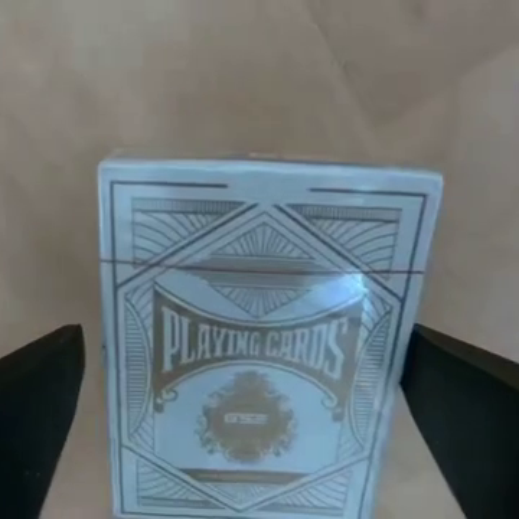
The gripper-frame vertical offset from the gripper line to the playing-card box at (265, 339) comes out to 11 millimetres up.
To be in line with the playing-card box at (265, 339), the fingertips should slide 3 millimetres to the right.
